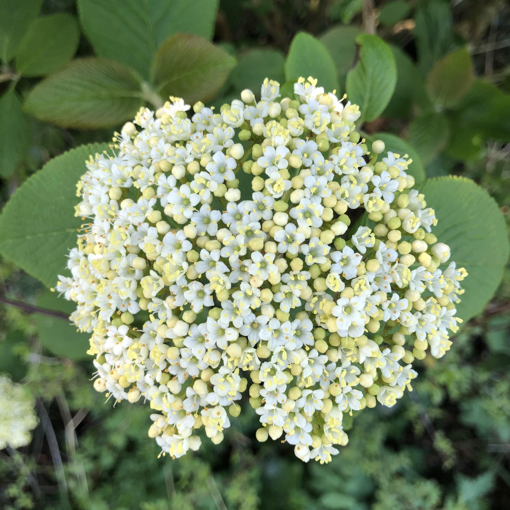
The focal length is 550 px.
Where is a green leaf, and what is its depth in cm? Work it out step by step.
Location: (87, 95)
Opposite edges: (24, 104), (140, 88)
Size in the image = √((140 - 24)² + (104 - 88)²) = 117 px
Real size ≈ 3.2 cm
Distance = focal length · real size / size in the image = 550 · 3.2 / 117 = 15.0 cm
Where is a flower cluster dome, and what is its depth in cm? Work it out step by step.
Location: (256, 270)
Opposite edges: (81, 230), (458, 319)
Size in the image = √((458 - 81)² + (319 - 230)²) = 387 px
Real size ≈ 8.4 cm
Distance = focal length · real size / size in the image = 550 · 8.4 / 387 = 11.9 cm
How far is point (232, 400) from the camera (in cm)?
11.6
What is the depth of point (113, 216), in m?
0.125
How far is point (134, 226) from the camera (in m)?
0.123
